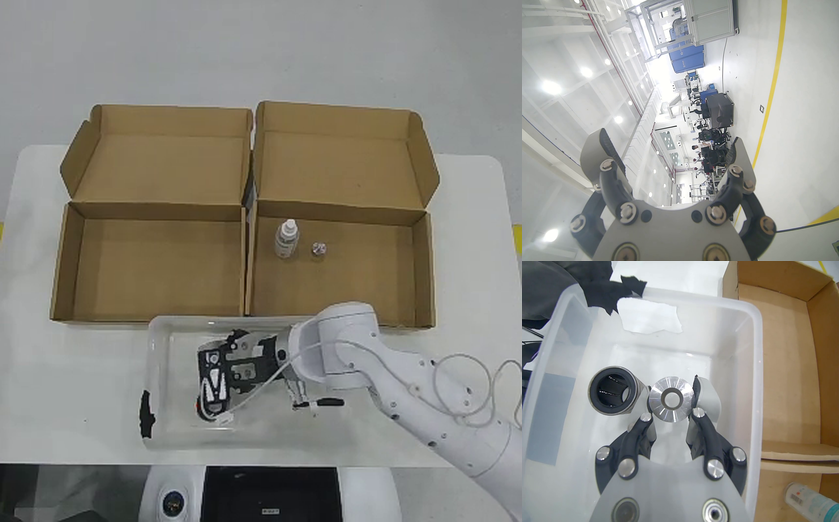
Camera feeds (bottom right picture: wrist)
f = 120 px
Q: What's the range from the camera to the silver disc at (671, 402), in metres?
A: ~0.110m
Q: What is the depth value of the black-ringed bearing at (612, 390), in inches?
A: ~5.7in
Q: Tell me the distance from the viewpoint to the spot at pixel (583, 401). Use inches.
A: ~7.1in
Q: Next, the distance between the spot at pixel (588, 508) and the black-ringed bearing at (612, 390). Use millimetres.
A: ~188mm
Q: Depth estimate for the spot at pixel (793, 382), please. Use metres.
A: ~0.200m
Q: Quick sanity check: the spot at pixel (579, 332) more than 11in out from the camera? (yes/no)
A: No
